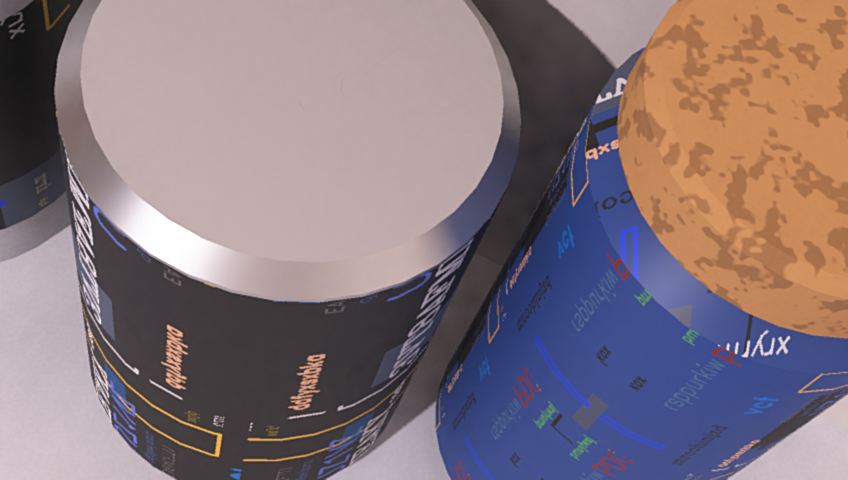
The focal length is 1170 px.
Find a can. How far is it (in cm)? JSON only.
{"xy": [274, 215], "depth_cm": 17.1}
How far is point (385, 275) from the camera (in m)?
0.173
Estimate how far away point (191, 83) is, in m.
0.179
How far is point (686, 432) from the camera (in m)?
0.191
